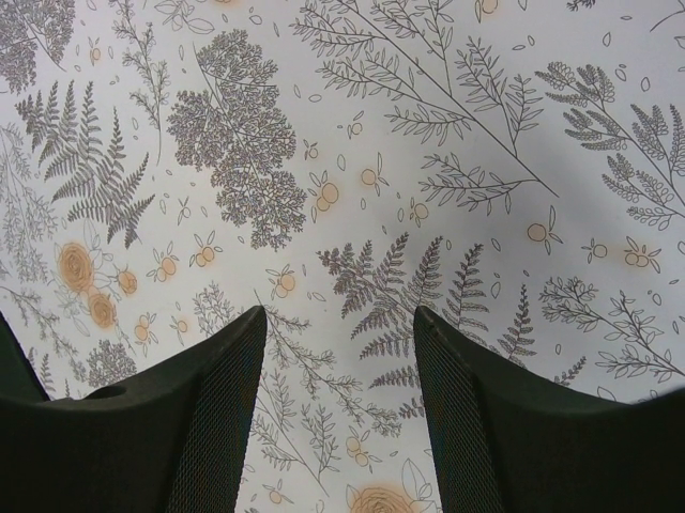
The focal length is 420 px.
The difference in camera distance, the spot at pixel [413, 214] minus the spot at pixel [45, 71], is -9.3cm.
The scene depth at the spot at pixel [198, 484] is 8.2cm.
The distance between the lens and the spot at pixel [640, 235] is 18.1cm.
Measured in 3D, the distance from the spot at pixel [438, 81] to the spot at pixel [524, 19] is 4.5cm.
